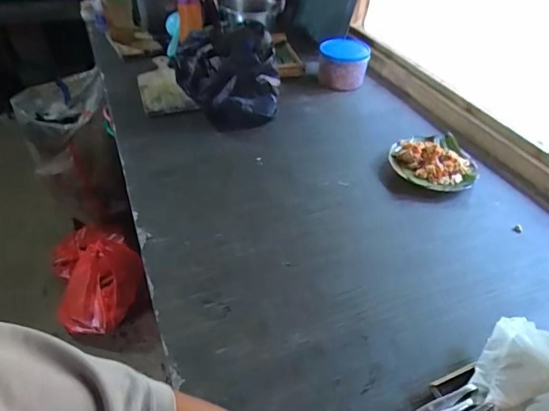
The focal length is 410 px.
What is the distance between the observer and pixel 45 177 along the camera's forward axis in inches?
72.98

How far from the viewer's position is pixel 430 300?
0.644 metres

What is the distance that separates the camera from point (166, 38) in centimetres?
151.2

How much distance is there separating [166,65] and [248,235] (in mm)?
822

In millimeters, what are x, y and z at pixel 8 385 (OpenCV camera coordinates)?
(-173, 117, 264)

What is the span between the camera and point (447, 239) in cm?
73.0

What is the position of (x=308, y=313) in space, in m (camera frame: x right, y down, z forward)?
(0.051, 0.163, 0.610)

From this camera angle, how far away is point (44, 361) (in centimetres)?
30.2

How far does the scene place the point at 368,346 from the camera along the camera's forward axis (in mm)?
574

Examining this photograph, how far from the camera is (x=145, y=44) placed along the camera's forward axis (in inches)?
53.55

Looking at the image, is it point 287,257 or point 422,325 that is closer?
point 422,325

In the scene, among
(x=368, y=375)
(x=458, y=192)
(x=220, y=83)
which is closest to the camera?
(x=368, y=375)

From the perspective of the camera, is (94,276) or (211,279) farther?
(94,276)

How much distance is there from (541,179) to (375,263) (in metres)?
0.381

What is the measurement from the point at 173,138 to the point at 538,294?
777 mm

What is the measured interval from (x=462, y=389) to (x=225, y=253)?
401mm

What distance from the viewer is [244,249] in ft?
2.270

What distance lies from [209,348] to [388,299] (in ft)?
0.949

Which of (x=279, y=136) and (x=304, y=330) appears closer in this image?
(x=304, y=330)

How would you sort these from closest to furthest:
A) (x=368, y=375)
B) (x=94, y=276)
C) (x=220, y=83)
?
(x=368, y=375)
(x=220, y=83)
(x=94, y=276)

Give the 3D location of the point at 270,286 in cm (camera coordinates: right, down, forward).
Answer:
(-0.6, 12.9, 64.3)

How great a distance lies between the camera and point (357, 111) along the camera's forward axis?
43.19 inches

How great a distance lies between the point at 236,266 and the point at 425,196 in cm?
42.2
